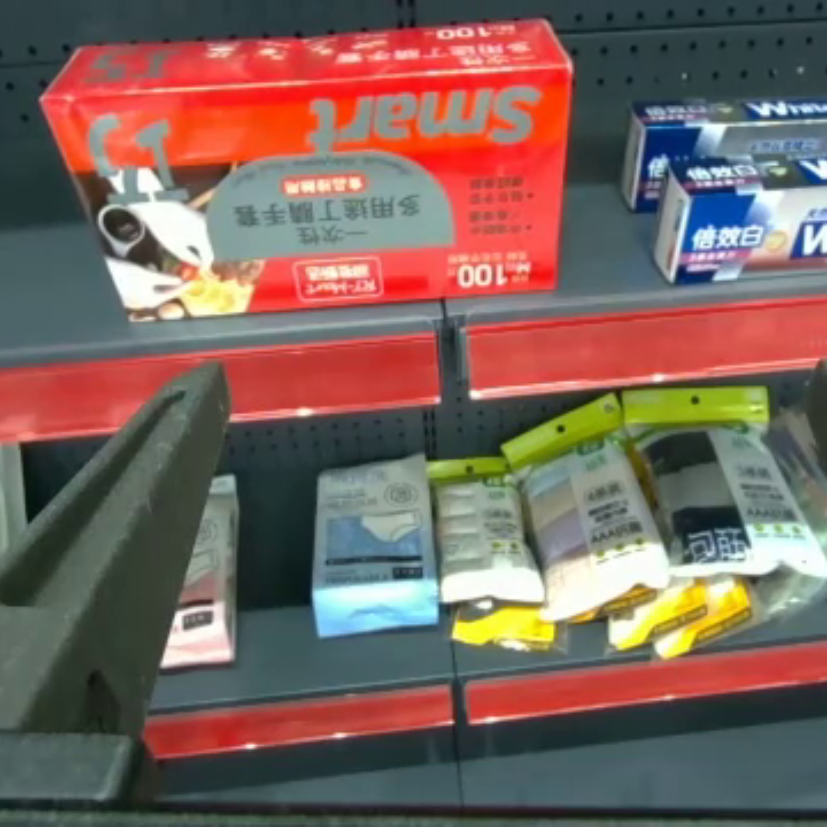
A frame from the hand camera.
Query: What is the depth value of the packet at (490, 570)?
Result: I'd estimate 77.0 centimetres.
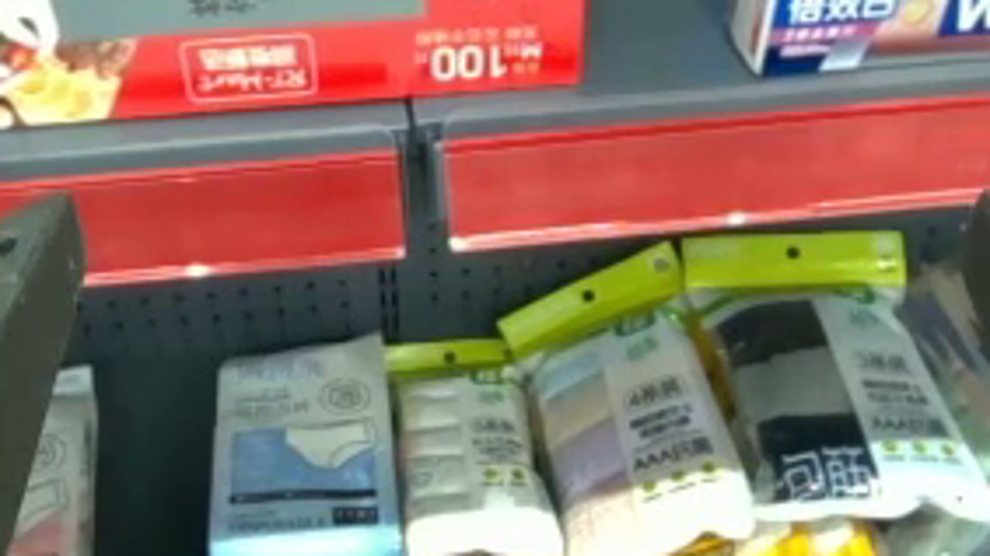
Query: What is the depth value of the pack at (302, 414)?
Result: I'd estimate 80.4 centimetres.
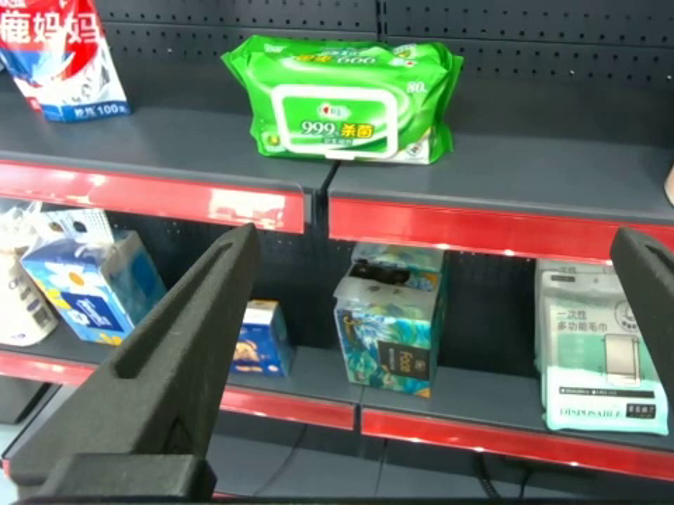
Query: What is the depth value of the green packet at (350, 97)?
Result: I'd estimate 41.0 centimetres.
